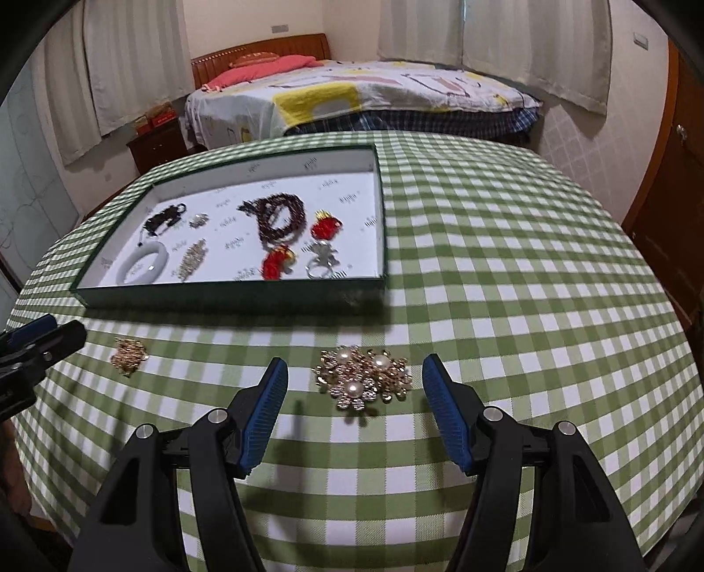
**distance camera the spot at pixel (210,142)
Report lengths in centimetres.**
Roughly 114.1 centimetres from the viewpoint.

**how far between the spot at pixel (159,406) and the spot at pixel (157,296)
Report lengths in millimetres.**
Roughly 80 millimetres.

